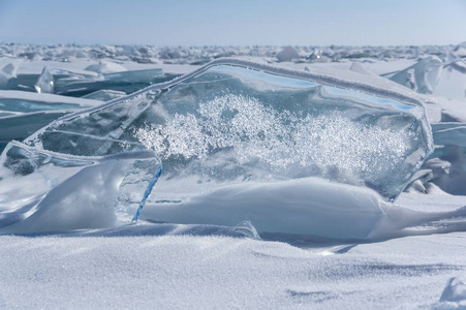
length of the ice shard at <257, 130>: 150 cm
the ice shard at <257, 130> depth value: 257 cm
